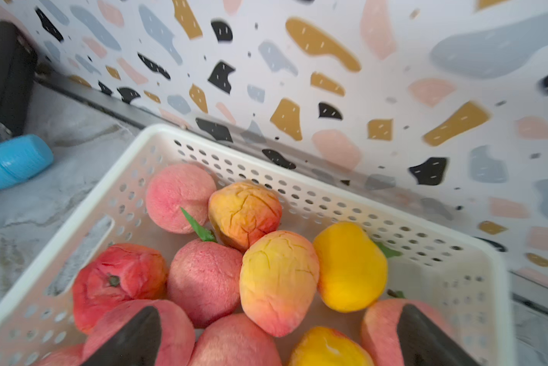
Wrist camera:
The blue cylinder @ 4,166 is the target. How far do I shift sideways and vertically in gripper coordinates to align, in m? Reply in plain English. To center the blue cylinder @ 4,166 on the tool axis, the gripper moves 0.302 m left and 0.033 m down.
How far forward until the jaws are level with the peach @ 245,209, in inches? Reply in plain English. In the pointing direction, the distance still to close between the jaws and the peach @ 245,209 is 5.3 in.
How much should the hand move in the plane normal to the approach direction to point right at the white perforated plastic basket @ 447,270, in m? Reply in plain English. The sideways and vertical offset from the gripper's axis to the white perforated plastic basket @ 447,270 is 0.157 m right and 0.098 m down.
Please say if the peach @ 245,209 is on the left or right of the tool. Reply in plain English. For alignment with the peach @ 245,209, the direction of travel is left.
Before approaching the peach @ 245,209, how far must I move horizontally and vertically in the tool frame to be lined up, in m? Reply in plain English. The in-plane displacement from the gripper axis to the peach @ 245,209 amounts to 0.033 m left and 0.046 m down.
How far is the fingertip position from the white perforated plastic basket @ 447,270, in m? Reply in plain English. Measured from the fingertips, the white perforated plastic basket @ 447,270 is 0.219 m away.
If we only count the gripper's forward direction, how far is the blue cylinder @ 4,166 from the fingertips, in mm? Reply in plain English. The forward distance from the fingertips along the tool axis to the blue cylinder @ 4,166 is 190 mm.
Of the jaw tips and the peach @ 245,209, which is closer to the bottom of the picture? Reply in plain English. The jaw tips are nearer the bottom of the picture than the peach @ 245,209.
